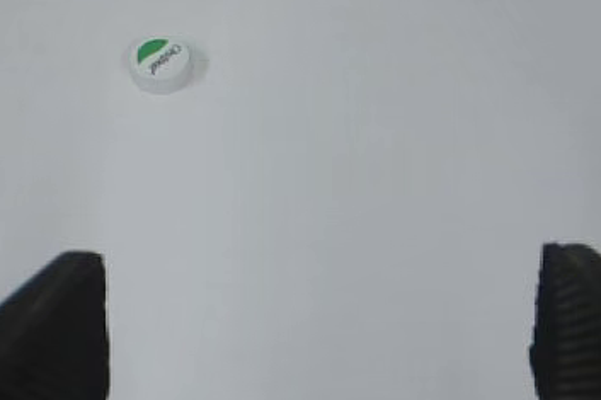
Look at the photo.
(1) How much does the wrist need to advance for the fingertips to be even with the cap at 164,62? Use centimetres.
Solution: ~30.7 cm
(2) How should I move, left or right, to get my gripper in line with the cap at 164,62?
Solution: left
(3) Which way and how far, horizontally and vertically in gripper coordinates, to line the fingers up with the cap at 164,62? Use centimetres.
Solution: 7.8 cm to the left; 6.8 cm down
